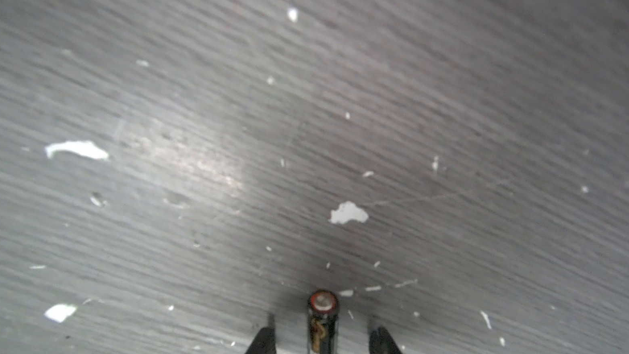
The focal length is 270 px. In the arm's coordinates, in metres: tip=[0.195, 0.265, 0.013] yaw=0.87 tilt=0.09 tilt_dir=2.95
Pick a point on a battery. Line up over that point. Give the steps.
Battery: pixel (322, 303)
Going straight down, the gripper lands at: (321, 341)
Error right in the picture ~ 0.000 m
Error up in the picture ~ 0.016 m
Picture right, in the arm's axes = (cos(yaw), sin(yaw)) = (cos(0.87), sin(0.87)) = (0.645, 0.764)
Picture up, in the arm's axes = (-sin(yaw), cos(yaw)) = (-0.764, 0.645)
Move = error right * picture right + error up * picture up = 0.000 * (0.645, 0.764) + 0.016 * (-0.764, 0.645) = (-0.012, 0.010) m
Goal = tip + move = (0.195, 0.265) + (-0.012, 0.010) = (0.183, 0.275) m
Length of the move = sqrt((-0.012)**2 + 0.010**2) = 0.016 m
Lined up before moving (within 0.02 m)? 0.016 < 0.02, so yes
